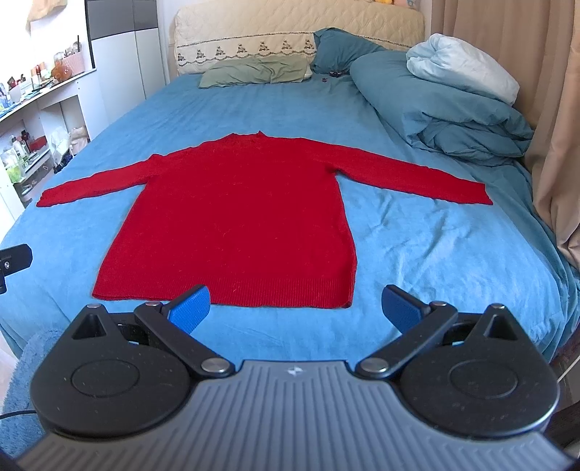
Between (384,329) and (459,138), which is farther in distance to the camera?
(459,138)

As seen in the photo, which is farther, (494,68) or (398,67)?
(398,67)

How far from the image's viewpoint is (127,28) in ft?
3.68

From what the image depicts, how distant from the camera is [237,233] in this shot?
18.80 inches

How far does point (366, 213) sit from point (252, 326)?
32.0 centimetres

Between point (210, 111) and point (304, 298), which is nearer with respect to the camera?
point (304, 298)

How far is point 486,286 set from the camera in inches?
15.56

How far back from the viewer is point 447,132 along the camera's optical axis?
704 mm

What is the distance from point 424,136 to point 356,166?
283 millimetres

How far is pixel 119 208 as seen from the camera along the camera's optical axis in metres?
0.54

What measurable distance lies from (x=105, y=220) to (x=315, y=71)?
160.5cm

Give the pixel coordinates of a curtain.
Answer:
(555, 127)

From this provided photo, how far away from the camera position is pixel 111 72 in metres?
1.11

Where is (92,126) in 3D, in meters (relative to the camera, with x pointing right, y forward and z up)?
(-1.026, 1.025, 0.518)

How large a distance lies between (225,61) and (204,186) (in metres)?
1.38

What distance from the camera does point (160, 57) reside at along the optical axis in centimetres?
166.4

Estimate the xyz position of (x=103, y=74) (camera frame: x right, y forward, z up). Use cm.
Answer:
(-105.2, 102.9, 85.0)

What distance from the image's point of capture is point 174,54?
1685 millimetres
